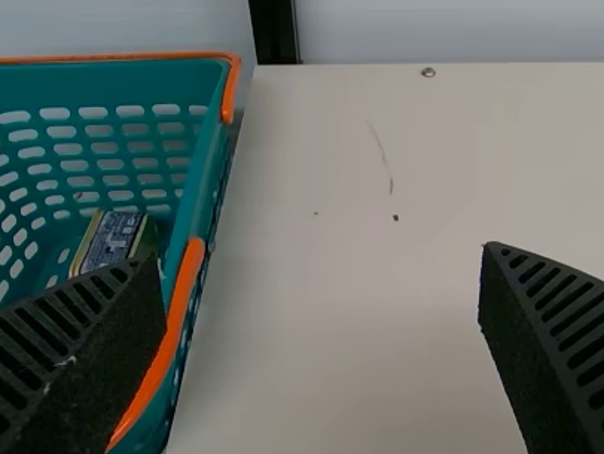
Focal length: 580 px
Q: At what distance from the camera does the teal basket near (195, 165) appear?
A) 76 cm B) 37 cm C) 18 cm D) 156 cm
A: B
Q: Compute the depth of the point at (473, 393) in camera coordinates.
A) 32 cm B) 18 cm C) 56 cm D) 10 cm
A: A
Q: I'm trying to tell which is farther from the camera, the point at (421, 326) or the point at (508, 414).
A) the point at (508, 414) B) the point at (421, 326)
A: B
Q: Along the viewing direction, how far away is the point at (234, 399)?
A) 79 cm B) 33 cm C) 51 cm
A: B
Q: Between the teal basket near (195, 165) and the point at (421, 326), what's the distance?
A) 17 cm B) 11 cm
A: A
